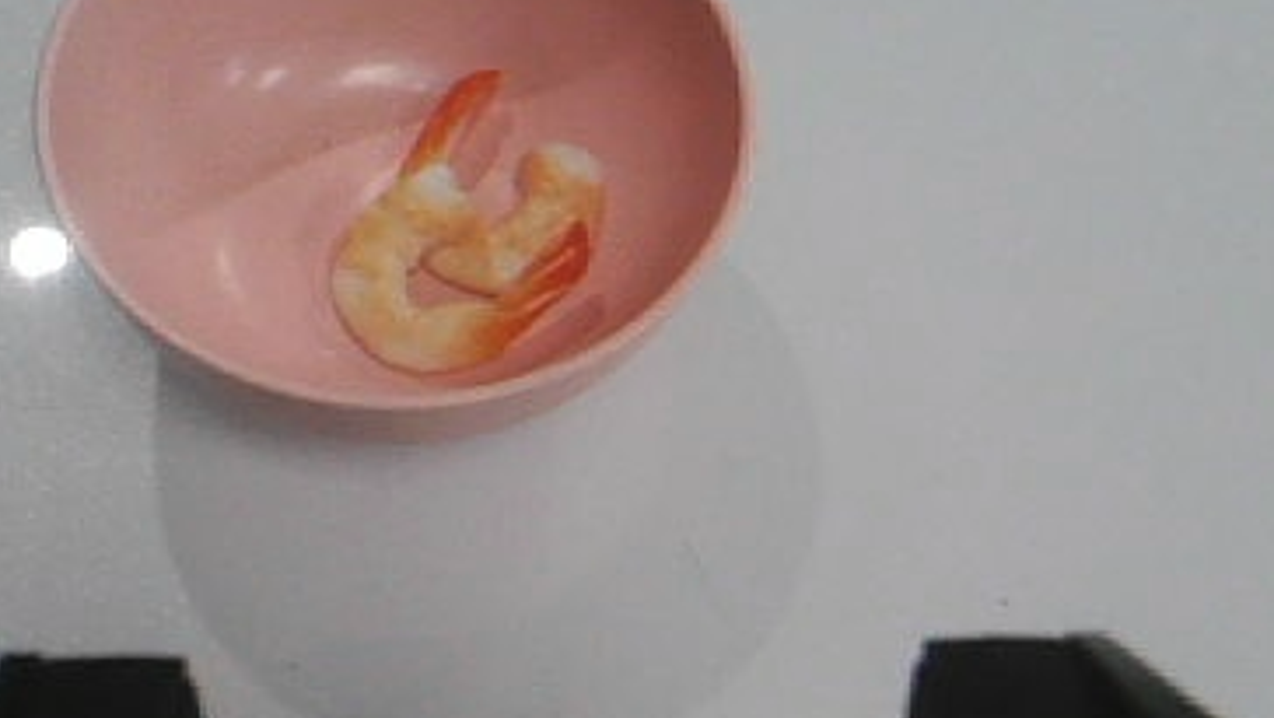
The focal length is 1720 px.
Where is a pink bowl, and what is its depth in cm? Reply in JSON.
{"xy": [246, 61], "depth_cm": 36.5}
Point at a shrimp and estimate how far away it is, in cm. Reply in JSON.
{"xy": [418, 211], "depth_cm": 35.8}
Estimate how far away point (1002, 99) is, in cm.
40.4
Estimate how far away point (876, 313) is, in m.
0.372
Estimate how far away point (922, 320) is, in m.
0.373
